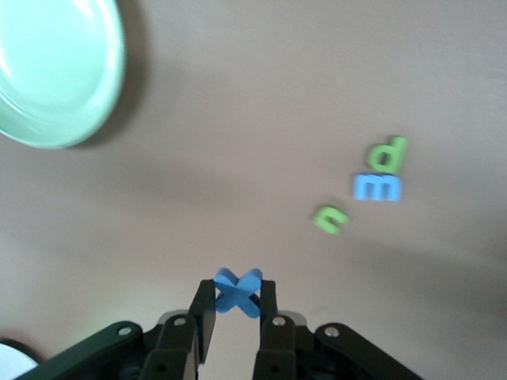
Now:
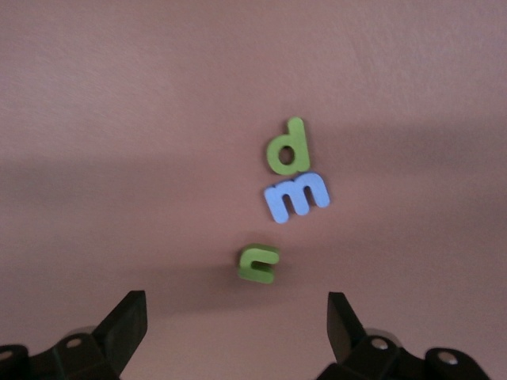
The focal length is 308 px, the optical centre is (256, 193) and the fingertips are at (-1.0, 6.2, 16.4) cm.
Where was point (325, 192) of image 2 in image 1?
[398, 192]
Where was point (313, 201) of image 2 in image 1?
[386, 194]
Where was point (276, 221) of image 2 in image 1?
[356, 196]
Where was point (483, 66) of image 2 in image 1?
out of view
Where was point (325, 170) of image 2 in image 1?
[406, 178]
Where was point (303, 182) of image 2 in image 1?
[385, 180]
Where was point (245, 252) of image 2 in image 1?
[324, 209]
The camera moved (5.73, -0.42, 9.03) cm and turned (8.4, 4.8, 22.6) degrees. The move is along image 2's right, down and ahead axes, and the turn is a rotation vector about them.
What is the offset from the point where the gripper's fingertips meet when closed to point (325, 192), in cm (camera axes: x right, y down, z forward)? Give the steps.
In image 1: (398, 192)
Lens distortion: small
With the camera's turn undone = (398, 192) rotated by (-8.4, -4.8, -22.6) degrees = (366, 188)
Shift in x = 366 − 325 = 41 px
Pixels from centre = 366 − 256 = 110 px
Depth = (focal length × move right − pixels from centre × move ahead) ÷ shift = (308 × 5.73 − 110 × 9.03) ÷ 41 = (1764.84 − 993.3) ÷ 41 = 771.54 ÷ 41 = 18.8 cm
Right of the camera = (x − centre x) × depth ÷ focal length = (325 − 256) × 18.8 ÷ 308 = 4.2 cm
Down from the camera = (y − centre y) × depth ÷ focal length = (192 − 193) × 18.8 ÷ 308 = -0.1 cm
From the fingertips = (right, down, depth) − fingertips = (4.2, -0.1, 18.8) − (-1.0, 6.2, 16.4) = (5.2, -6.3, 2.4) cm
If I closed now, would that point be between the fingertips? no
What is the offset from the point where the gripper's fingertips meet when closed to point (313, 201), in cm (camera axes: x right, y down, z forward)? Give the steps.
In image 1: (386, 194)
Lens distortion: small
With the camera's turn undone = (386, 194) rotated by (-8.4, -4.8, -22.6) degrees = (357, 194)
Shift in x = 357 − 313 = 44 px
Pixels from centre = 357 − 256 = 101 px
Depth = (focal length × move right − pixels from centre × move ahead) ÷ shift = (308 × 5.73 − 101 × 9.03) ÷ 44 = (1764.84 − 912.03) ÷ 44 = 852.81 ÷ 44 = 19.4 cm
Right of the camera = (x − centre x) × depth ÷ focal length = (313 − 256) × 19.4 ÷ 308 = 3.6 cm
Down from the camera = (y − centre y) × depth ÷ focal length = (201 − 193) × 19.4 ÷ 308 = 0.5 cm
From the fingertips = (right, down, depth) − fingertips = (3.6, 0.5, 19.4) − (-1.0, 6.2, 16.4) = (4.6, -5.7, 3.0) cm
If I closed now, would that point be between the fingertips? no
